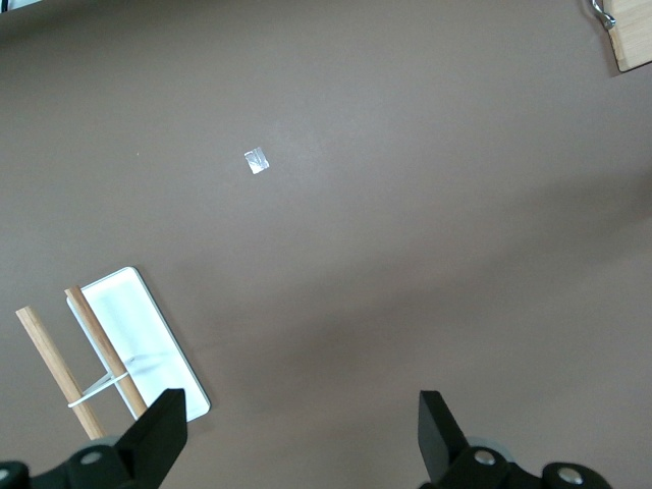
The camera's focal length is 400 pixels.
<question>How far off is the surface at (546, 16) from whoever took this picture? I need it in cm.</question>
<answer>52.4</answer>
<question>depth from camera for the surface at (24, 380)
I need it in cm.</question>
<answer>57.6</answer>
<question>Can you estimate how far the surface at (332, 162) is from the surface at (546, 16)? I need it in cm.</question>
<answer>34.5</answer>
<question>Can you measure the surface at (185, 390) to the surface at (560, 288)? I need it in cm.</question>
<answer>56.9</answer>
<question>Has the surface at (332, 162) got more than 25 cm of space between it and the camera? (Y/N)</question>
<answer>Y.</answer>
